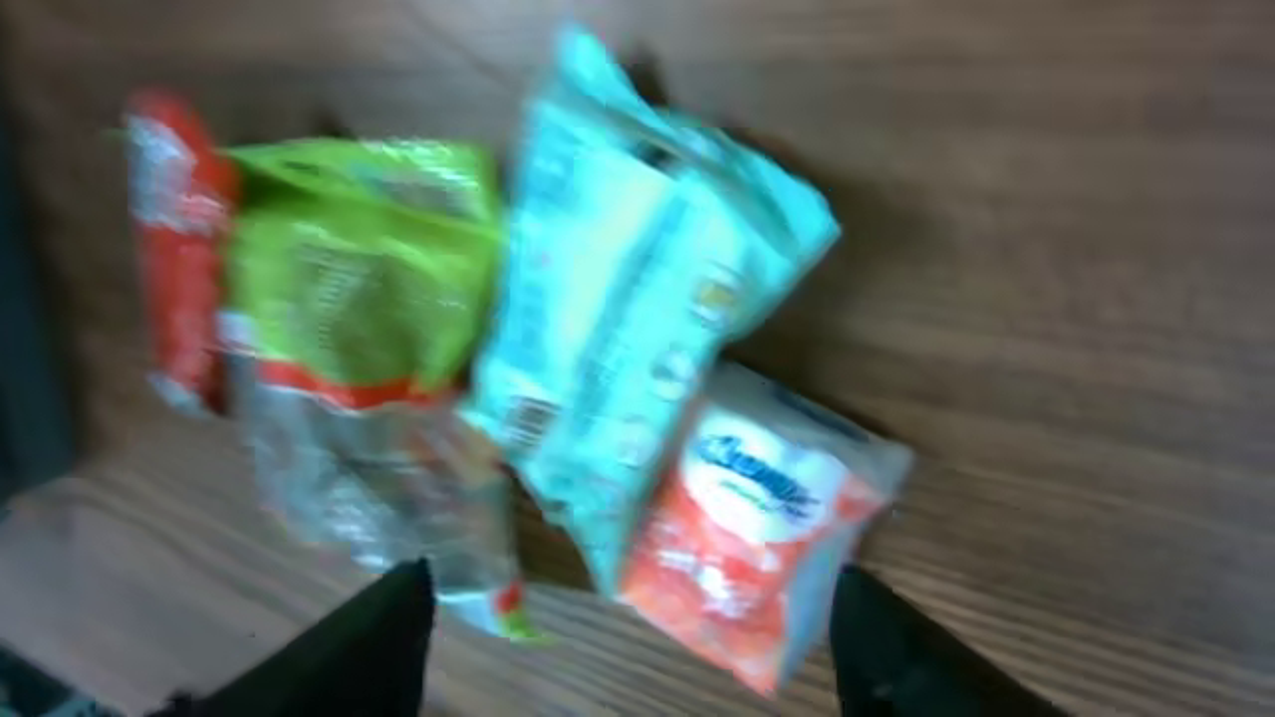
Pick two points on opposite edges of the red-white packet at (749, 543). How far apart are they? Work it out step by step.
Real size ≈ 7.1 cm
Opposite edges: (695, 652), (817, 408)
Size in pixels = √((817 − 695)² + (652 − 408)²) = 273 px
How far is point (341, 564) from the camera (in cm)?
28.0
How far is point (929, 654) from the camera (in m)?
0.07
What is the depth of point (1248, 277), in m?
0.12
